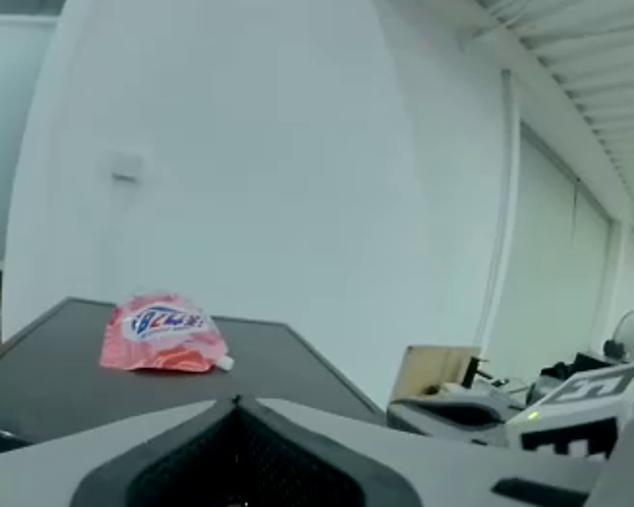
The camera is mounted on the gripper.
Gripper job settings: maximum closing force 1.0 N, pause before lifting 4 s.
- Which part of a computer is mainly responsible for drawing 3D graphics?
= The graphics processor (GPU)
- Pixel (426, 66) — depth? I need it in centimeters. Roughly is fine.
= 134
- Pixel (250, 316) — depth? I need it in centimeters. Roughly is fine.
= 103
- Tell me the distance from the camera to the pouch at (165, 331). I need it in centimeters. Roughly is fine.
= 43
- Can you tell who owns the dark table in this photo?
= No, the photo can't show that
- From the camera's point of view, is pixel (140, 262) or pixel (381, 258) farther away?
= pixel (381, 258)
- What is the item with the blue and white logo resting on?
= A dark grey tabletop
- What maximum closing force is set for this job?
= The maximum closing force is set to 1.0 N.
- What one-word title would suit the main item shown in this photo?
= Pouch
